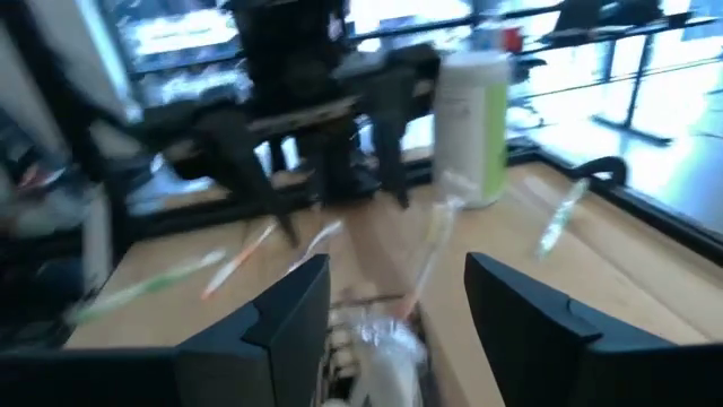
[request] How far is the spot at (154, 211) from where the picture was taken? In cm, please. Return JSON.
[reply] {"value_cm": 63.6}
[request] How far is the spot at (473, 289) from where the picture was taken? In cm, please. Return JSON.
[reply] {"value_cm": 9.9}
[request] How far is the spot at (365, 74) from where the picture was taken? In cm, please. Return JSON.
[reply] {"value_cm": 22.4}
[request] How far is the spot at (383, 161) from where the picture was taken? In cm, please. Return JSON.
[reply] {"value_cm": 21.2}
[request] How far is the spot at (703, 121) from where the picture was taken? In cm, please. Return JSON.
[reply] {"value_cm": 288.7}
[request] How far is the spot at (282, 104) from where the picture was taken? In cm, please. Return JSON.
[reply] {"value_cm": 21.9}
